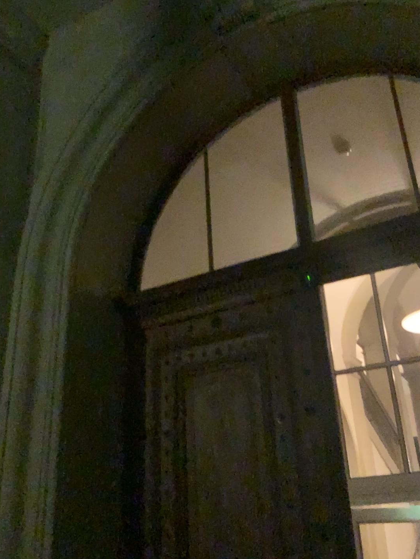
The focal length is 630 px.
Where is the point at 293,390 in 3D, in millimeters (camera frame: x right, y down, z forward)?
(430, 575, 3309)

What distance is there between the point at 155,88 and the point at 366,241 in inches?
63.3

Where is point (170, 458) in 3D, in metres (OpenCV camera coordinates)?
(-0.22, 1.00, 3.58)

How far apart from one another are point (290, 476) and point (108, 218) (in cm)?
188

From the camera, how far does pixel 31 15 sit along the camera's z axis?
420 cm

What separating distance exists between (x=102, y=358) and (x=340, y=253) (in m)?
1.53

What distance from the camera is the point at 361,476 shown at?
2991 millimetres

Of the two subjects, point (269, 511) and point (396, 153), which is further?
point (396, 153)

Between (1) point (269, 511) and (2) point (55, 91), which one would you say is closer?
(1) point (269, 511)

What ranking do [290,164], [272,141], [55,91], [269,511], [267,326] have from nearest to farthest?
[269,511] < [267,326] < [290,164] < [55,91] < [272,141]

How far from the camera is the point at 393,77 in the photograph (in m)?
3.71

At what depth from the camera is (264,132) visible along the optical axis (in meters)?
4.62

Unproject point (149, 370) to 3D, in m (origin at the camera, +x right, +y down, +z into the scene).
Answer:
(-0.36, 0.55, 3.82)

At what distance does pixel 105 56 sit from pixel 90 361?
200 centimetres

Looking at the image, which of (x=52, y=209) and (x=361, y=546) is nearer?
(x=361, y=546)

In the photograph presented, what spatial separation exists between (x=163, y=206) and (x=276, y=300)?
4.80 ft

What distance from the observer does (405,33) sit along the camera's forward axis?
10.6 feet

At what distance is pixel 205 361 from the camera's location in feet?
12.0

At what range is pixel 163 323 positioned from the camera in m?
3.86

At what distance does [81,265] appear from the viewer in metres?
3.76

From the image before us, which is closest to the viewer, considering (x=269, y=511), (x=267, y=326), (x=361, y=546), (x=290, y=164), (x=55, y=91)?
(x=361, y=546)

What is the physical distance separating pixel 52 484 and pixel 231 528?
927 mm

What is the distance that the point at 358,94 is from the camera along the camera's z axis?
4.20 meters
